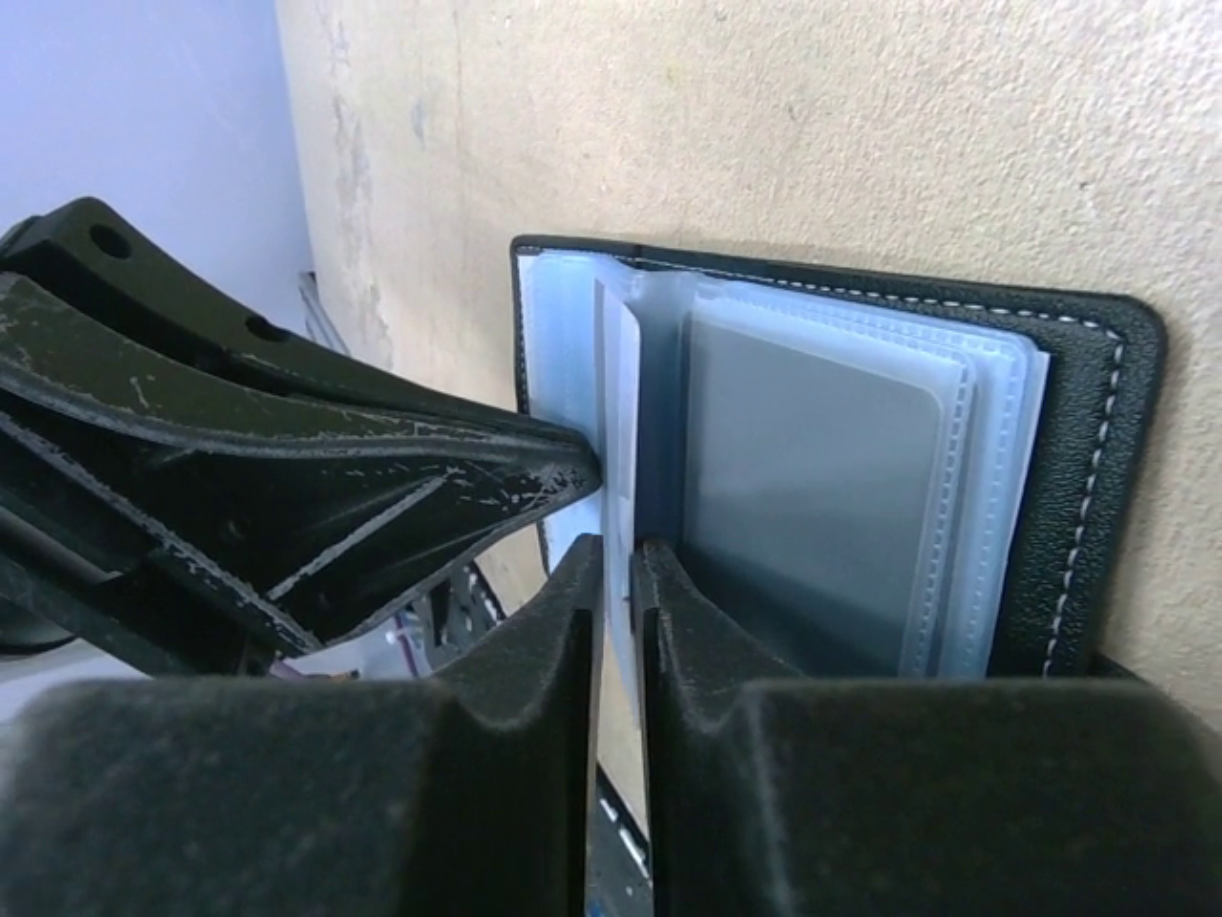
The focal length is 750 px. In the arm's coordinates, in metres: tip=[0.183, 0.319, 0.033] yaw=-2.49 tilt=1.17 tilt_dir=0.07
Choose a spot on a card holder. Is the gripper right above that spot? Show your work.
Card holder: at (1096, 344)
Spot straight below the gripper: (699, 529)
Error right in the image ≈ 0.074 m
Error up in the image ≈ 0.052 m
Image right, in the arm's axes = (cos(yaw), sin(yaw)) = (cos(-2.49), sin(-2.49)) = (-0.795, -0.606)
Image up, in the arm's axes = (-sin(yaw), cos(yaw)) = (0.606, -0.795)
Move = error right × image right + error up × image up = 0.074 × (-0.795, -0.606) + 0.052 × (0.606, -0.795) = (-0.027, -0.086) m
Goal = tip + move = (0.183, 0.319) + (-0.027, -0.086) = (0.156, 0.233) m
Length of the move = √((-0.027)² + (-0.086)²) = 0.090 m
Lined up (within 0.02 m)? 0.090 ≥ 0.02, so no
